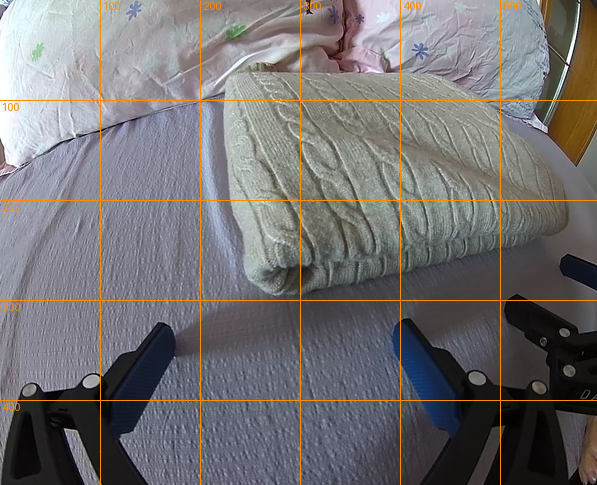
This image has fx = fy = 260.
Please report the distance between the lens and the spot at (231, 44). Roughly 218mm from the viewpoint.
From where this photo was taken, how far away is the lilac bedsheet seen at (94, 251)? Its depth is about 130mm.
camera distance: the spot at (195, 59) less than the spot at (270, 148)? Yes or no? No
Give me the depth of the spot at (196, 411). Depth: 87mm.
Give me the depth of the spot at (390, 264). About 123mm.
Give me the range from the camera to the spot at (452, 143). Close to 134mm.
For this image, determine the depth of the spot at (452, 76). 290mm from the camera.
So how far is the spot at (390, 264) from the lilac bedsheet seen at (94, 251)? 175mm or so.
